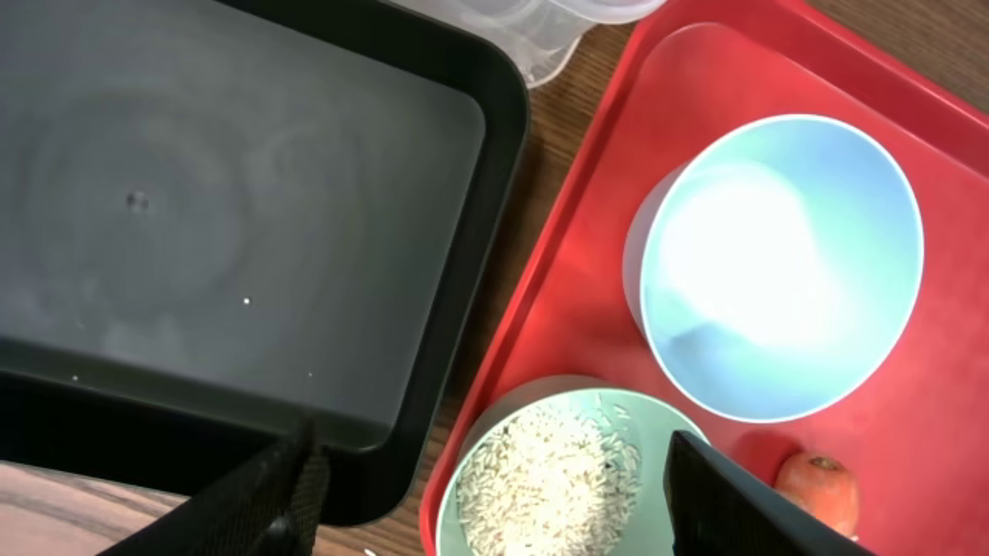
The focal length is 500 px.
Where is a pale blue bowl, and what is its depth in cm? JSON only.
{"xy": [784, 249], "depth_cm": 24.0}
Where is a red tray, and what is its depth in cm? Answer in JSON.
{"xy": [733, 62], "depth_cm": 22.3}
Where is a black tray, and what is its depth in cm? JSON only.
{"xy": [263, 145], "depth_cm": 20.3}
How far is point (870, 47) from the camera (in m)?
0.217
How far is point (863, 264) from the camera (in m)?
0.217
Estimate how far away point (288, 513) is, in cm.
8.2
